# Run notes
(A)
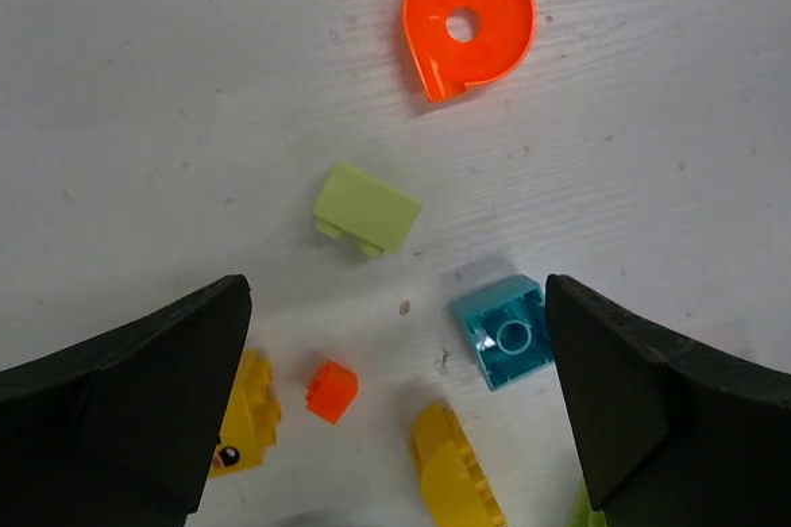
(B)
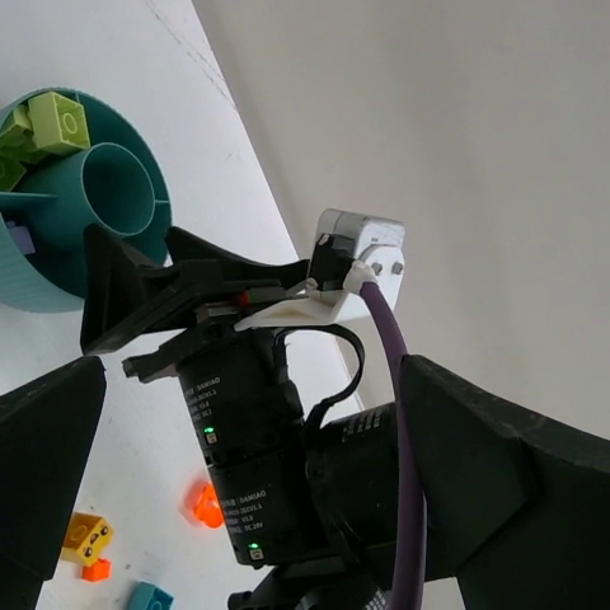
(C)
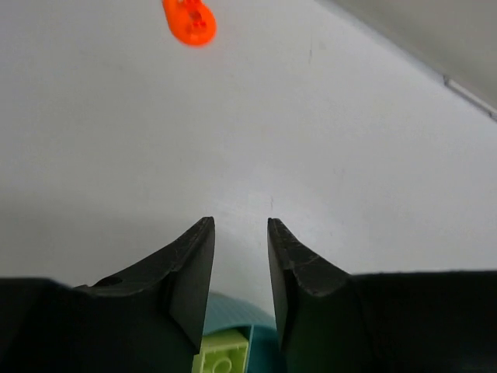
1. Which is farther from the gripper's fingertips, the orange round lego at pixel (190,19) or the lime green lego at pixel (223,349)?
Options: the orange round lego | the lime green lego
the orange round lego
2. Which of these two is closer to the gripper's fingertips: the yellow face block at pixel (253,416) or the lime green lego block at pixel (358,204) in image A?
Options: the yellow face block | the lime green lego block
the lime green lego block
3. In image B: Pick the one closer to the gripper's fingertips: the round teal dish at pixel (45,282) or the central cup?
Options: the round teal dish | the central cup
the round teal dish
